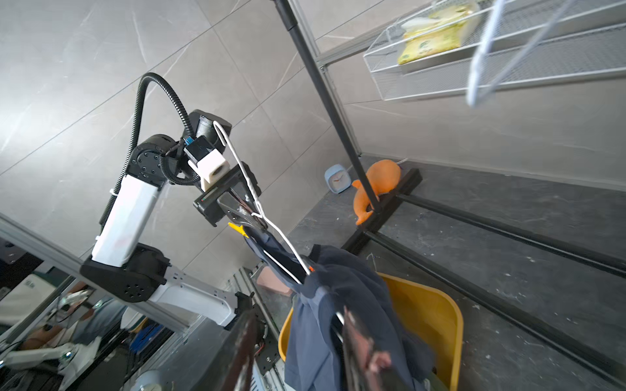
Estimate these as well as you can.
Operator: the depth at the spot at pixel 428,337, in cm? Round it. Say it as you would aloud.
Robot: forty-four centimetres
Operator: please estimate depth for the spot at pixel 223,308
Answer in cm. Round it. Say it as you would aloud.
Robot: fifty-three centimetres
Operator: Given the spot at pixel 476,349 and the spot at pixel 469,172, return the one farther from the camera.
Robot: the spot at pixel 469,172
Operator: Compared to the spot at pixel 467,271, how much farther from the lens is the spot at pixel 263,292, in cm? Round it. Say it as you would aloud.
Robot: twenty-nine centimetres
Operator: More than 20 centimetres between the camera and the spot at pixel 301,354? (yes/no)
Robot: yes
